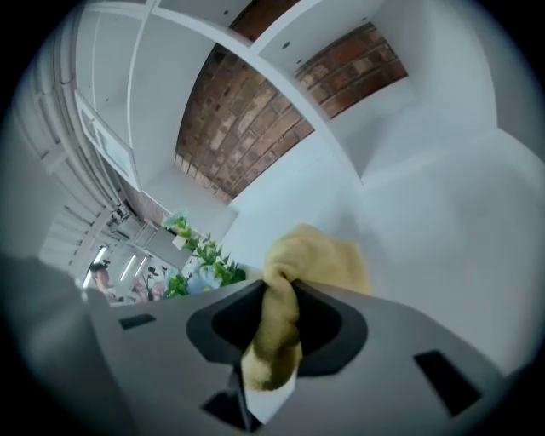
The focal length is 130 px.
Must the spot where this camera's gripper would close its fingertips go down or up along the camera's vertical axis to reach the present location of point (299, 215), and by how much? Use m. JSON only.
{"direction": "up", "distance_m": 0.055}

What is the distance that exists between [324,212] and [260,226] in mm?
238

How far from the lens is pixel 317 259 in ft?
0.372

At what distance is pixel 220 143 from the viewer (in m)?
0.535

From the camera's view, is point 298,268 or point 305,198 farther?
point 305,198

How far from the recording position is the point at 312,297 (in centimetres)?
7.5

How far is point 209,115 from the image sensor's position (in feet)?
1.420

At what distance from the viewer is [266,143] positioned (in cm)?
48.8

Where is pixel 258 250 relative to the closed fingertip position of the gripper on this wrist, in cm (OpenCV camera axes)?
(-3.9, 3.7, 22.7)

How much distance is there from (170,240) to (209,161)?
220.6 cm

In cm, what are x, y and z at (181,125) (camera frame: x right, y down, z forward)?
(-47.8, -46.4, 48.7)

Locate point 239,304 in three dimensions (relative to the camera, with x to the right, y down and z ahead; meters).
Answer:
(-0.023, 0.055, 0.070)

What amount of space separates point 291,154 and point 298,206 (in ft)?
0.728

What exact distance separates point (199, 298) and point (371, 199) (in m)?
0.233

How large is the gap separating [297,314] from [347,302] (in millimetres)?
45

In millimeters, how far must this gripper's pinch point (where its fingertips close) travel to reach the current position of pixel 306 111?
196

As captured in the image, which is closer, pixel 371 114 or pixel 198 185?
pixel 371 114

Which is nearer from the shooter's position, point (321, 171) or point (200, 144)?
point (321, 171)

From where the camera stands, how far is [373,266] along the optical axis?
0.406 feet

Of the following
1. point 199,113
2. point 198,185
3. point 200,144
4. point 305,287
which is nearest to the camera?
point 305,287

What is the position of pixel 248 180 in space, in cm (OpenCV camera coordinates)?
(-15.0, -19.4, 67.6)

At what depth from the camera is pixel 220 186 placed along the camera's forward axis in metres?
0.773

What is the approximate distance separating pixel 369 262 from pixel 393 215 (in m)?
0.072

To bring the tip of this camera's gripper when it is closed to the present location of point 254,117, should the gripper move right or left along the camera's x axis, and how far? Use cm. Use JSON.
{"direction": "left", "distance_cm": 7.6}

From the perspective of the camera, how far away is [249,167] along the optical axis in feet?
1.980

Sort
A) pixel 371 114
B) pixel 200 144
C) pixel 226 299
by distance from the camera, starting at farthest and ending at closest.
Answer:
pixel 200 144 → pixel 371 114 → pixel 226 299

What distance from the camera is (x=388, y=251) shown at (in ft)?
0.389
